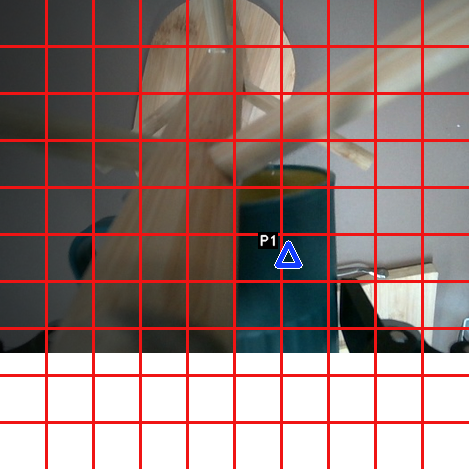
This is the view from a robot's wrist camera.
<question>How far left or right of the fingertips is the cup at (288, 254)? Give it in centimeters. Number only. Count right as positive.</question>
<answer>2.0</answer>
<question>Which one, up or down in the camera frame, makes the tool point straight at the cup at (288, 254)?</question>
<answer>up</answer>
